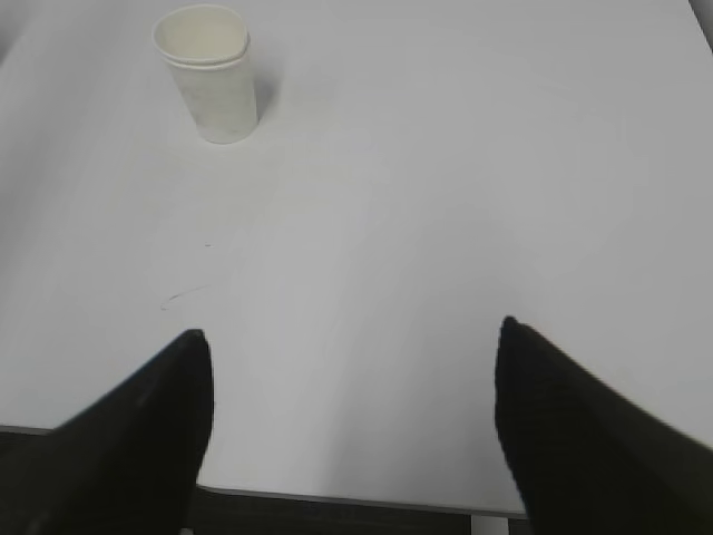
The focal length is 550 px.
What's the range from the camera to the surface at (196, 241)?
It's 40.9 centimeters away.
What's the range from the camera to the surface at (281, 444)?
It's 32.6 centimeters away.
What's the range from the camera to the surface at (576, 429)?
It's 8.4 centimeters away.
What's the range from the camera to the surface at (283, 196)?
It's 43.2 centimeters away.
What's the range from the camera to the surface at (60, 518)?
It's 6.0 centimeters away.
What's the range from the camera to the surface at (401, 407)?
It's 33.7 centimeters away.
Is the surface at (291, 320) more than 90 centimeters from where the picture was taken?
nope
